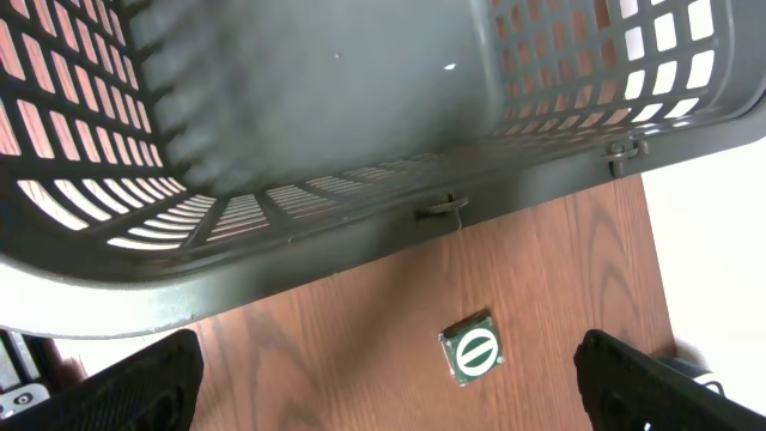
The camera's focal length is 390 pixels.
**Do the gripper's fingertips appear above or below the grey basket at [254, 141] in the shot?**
Below

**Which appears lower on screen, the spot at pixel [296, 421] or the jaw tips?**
The spot at pixel [296, 421]

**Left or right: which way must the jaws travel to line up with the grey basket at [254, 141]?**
Left

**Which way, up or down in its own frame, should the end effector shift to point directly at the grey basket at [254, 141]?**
Down

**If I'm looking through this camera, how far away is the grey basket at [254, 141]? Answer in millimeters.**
369 millimetres

